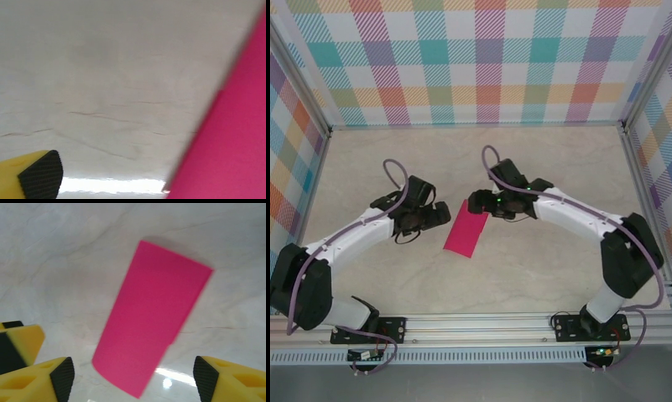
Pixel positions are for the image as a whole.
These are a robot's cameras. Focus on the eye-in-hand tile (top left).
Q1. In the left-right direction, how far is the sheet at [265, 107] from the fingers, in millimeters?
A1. right 81 mm

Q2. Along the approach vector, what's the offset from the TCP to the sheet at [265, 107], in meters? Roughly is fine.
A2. 0.10 m

